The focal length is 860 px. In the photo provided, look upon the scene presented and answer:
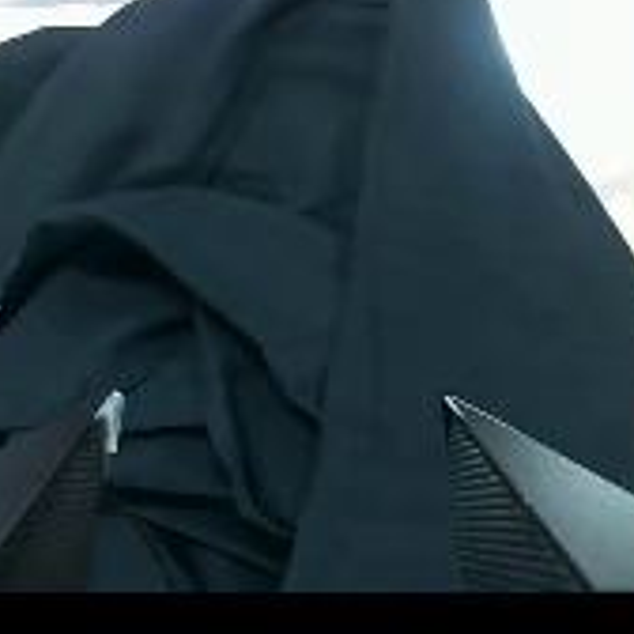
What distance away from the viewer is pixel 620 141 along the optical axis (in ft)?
1.259

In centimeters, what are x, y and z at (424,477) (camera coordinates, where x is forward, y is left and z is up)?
(31.0, -3.8, -5.7)

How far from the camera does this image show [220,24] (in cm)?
40.8

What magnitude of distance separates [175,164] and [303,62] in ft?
0.265

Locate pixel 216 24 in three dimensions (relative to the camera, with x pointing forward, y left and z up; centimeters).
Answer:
(40.8, 4.7, 13.8)

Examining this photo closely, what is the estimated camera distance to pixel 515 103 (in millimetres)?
387

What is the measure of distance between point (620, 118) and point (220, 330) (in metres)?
0.197

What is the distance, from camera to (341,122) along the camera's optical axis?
404mm

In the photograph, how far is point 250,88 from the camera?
1.350ft

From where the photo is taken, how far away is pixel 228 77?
403 millimetres

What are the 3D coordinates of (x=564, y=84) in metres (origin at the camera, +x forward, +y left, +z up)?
(0.393, -0.110, 0.104)

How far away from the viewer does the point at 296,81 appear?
0.413 m

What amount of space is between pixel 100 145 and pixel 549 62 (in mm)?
207

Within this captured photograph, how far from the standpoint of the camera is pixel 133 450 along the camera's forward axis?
13.24 inches

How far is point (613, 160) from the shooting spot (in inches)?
15.09
